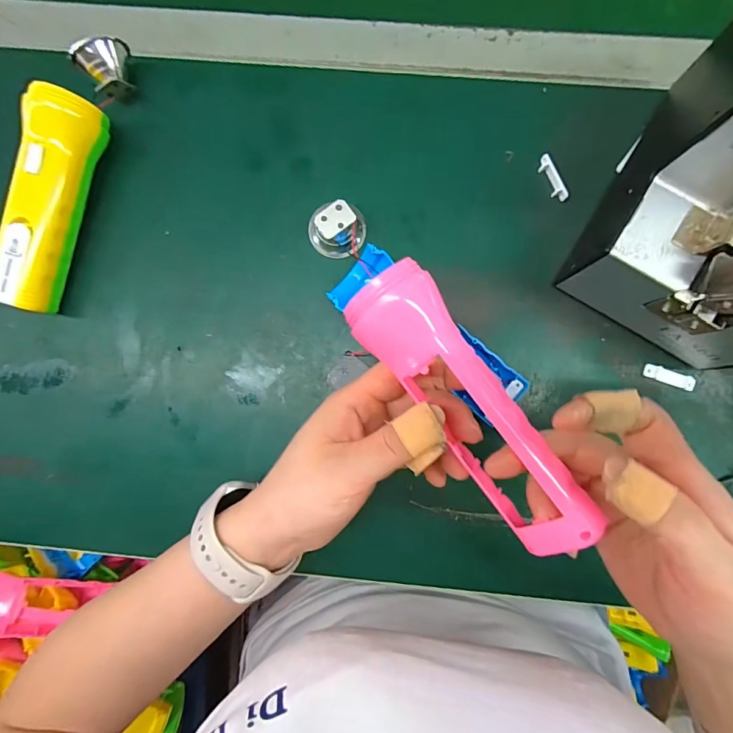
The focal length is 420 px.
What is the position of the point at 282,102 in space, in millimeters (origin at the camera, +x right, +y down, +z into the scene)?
(-67, -211, 334)

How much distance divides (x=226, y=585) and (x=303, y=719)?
0.084 metres

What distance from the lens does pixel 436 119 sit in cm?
32.9

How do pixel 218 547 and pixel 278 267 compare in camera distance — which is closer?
pixel 218 547

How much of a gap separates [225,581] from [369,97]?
13.94 inches

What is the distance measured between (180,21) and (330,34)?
0.407 ft

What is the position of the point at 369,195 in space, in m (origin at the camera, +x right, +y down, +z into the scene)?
(0.002, -0.134, 0.329)

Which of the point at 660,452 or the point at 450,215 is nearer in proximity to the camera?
the point at 660,452

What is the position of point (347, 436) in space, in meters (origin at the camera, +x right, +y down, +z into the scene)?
(-0.010, 0.037, 0.220)

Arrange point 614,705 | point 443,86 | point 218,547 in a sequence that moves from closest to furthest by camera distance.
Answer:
point 614,705, point 218,547, point 443,86

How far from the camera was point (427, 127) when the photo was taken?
0.329 m

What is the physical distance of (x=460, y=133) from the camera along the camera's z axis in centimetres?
32.9

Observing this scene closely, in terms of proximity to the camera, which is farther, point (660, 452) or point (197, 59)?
point (197, 59)

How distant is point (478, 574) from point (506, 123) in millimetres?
349

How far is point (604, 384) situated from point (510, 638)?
7.47 inches

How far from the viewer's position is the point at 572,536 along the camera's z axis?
0.622 feet

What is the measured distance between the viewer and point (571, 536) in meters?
0.190

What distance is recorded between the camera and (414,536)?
339 mm

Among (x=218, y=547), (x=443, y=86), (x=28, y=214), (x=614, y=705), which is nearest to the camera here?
(x=614, y=705)

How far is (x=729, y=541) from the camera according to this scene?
0.162 metres

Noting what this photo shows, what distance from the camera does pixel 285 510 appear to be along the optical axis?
0.706 feet

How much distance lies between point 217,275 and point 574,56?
32.8 centimetres

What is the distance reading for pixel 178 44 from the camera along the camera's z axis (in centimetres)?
33.6
